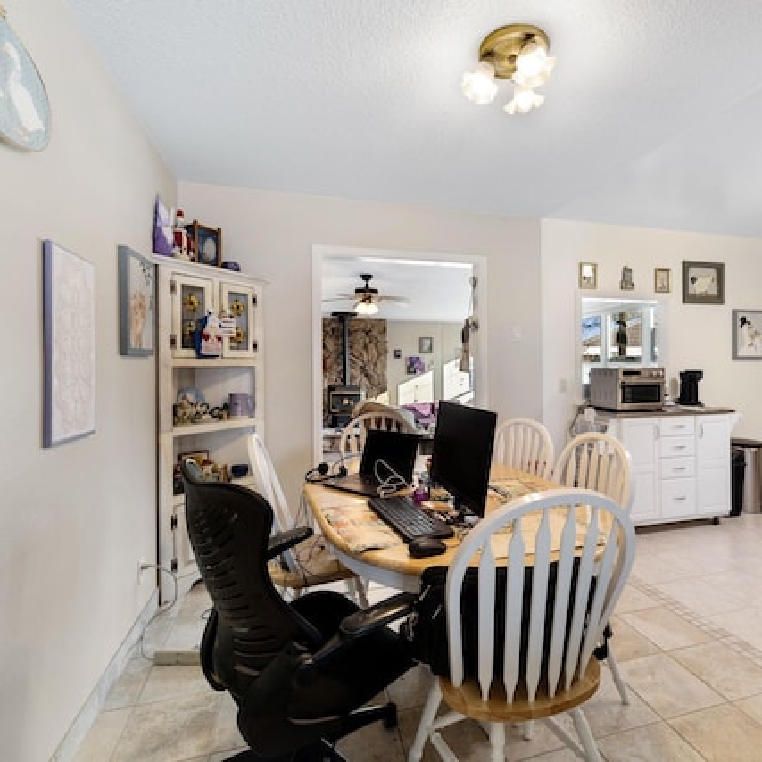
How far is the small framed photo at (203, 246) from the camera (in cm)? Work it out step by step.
Edges: (203, 224), (203, 264)
Real size ~ 23.6 cm
Size in the image = 264 - 224 = 40 px
Focal length ~ 470 px
Distance = focal length * real size / size in the image = 470 * 23.6 / 40 = 277.3 cm
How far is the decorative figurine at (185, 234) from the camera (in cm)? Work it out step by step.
Edges: (181, 208), (184, 259)
Real size ~ 28.3 cm
Size in the image = sqrt((184 - 181)**2 + (259 - 208)**2) = 51 px
Distance = focal length * real size / size in the image = 470 * 28.3 / 51 = 260.8 cm
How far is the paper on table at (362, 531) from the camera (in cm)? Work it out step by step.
Edges: (324, 510), (401, 543)
Real size ~ 26.8 cm
Size in the image = sqrt((401 - 324)**2 + (543 - 510)**2) = 84 px
Distance = focal length * real size / size in the image = 470 * 26.8 / 84 = 150.0 cm
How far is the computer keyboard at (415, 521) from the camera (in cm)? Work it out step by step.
Edges: (368, 501), (453, 534)
Real size ~ 30.1 cm
Size in the image = sqrt((453 - 368)**2 + (534 - 501)**2) = 91 px
Distance = focal length * real size / size in the image = 470 * 30.1 / 91 = 155.5 cm
